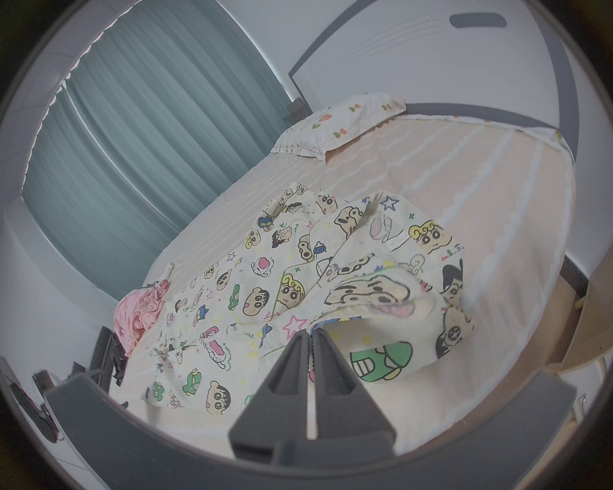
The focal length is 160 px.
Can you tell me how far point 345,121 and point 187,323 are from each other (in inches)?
28.06

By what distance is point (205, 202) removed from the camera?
1412 millimetres

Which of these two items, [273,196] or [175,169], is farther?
[175,169]

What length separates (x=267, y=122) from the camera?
1.304 meters

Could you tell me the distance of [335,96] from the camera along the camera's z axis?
707mm

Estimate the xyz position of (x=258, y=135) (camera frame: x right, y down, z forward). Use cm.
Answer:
(-44.3, -102.3, 133.2)

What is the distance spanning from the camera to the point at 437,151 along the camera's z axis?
0.246 meters

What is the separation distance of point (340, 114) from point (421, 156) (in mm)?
334

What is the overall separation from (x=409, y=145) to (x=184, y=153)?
5.390 ft

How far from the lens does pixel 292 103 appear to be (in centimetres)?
117.9

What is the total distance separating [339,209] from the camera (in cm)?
23.7

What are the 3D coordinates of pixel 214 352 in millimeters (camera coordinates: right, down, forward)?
(-131, 154, 191)

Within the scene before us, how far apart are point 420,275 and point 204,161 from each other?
1.690 metres

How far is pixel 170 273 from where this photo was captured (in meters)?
0.637

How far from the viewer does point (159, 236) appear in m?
1.344

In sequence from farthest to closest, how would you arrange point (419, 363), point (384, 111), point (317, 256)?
point (384, 111), point (317, 256), point (419, 363)

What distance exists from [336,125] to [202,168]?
1353 mm

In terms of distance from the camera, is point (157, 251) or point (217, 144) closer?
point (217, 144)

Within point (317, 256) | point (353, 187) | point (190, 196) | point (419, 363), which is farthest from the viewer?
point (190, 196)

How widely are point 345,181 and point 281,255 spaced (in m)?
0.206

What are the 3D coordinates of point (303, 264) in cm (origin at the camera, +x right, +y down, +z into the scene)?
(-0.4, 2.9, 23.3)

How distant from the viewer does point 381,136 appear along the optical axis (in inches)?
15.73

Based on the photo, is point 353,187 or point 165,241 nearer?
point 353,187
